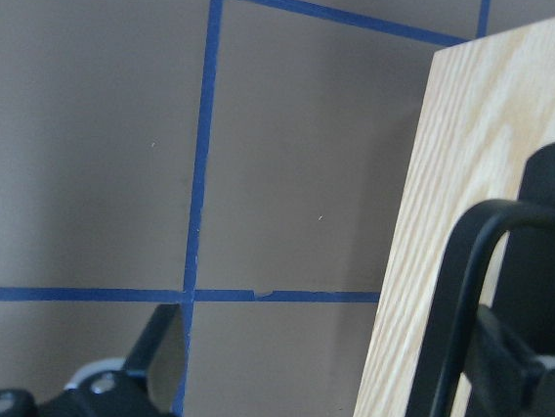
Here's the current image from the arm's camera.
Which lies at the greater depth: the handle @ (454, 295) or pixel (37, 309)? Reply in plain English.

Of the pair the handle @ (454, 295) and pixel (37, 309), the one farther out is pixel (37, 309).

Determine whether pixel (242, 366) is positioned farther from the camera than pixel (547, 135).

Yep

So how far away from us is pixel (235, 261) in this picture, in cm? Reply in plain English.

The camera's distance to pixel (235, 261) comes out to 37.3 cm.

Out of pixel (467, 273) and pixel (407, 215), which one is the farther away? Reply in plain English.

Out of pixel (467, 273) and pixel (407, 215), the one further from the camera is pixel (407, 215).

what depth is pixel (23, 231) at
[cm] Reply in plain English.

In this image, the depth of pixel (23, 231) is roughly 32.7 cm.

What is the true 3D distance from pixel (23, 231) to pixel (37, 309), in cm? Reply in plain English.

Going straight from pixel (23, 231) to pixel (37, 309) covers 5.9 cm.

